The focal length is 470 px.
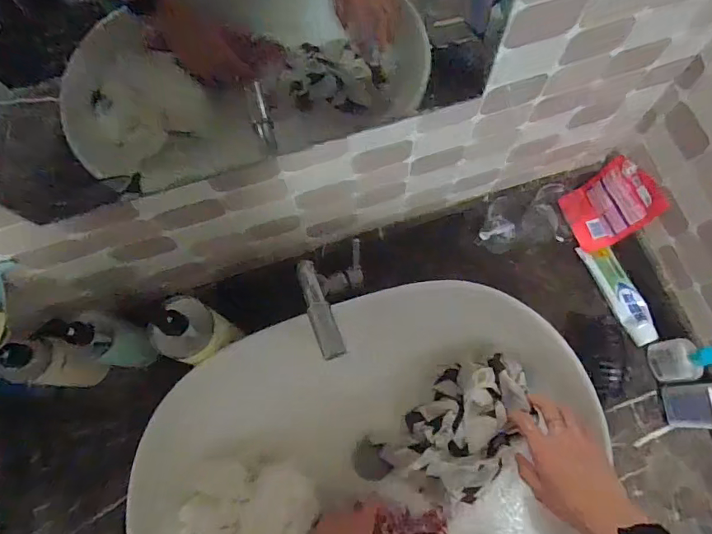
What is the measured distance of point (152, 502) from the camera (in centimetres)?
59.8

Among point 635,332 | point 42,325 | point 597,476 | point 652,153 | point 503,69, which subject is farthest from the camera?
point 635,332

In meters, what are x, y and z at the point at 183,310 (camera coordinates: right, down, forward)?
(-0.214, 0.054, 0.593)

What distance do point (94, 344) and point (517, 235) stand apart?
65.3 cm

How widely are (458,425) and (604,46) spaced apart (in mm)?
470

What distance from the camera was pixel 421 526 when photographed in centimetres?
62.1

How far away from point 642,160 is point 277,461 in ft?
2.220

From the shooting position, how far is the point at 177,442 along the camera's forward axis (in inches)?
24.77

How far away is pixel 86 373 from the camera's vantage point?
67.2 cm

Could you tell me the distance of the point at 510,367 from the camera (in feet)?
2.094

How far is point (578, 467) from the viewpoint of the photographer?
20.30 inches

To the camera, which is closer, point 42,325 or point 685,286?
point 42,325

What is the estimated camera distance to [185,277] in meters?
0.658

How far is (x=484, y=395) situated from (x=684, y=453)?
36.6 cm

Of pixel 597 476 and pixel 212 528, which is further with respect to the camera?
pixel 212 528

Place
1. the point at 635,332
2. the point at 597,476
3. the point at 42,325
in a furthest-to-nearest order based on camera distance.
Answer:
the point at 635,332 → the point at 42,325 → the point at 597,476

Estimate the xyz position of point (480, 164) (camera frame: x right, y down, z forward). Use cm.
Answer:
(17.4, -14.2, 64.2)

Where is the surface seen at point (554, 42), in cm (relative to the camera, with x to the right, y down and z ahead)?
(19.6, -22.1, 45.3)

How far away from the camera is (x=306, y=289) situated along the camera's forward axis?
543 mm

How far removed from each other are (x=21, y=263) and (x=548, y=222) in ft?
2.394

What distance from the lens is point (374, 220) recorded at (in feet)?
2.337

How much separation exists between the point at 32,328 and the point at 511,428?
1.971 ft

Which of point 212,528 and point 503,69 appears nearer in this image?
point 503,69
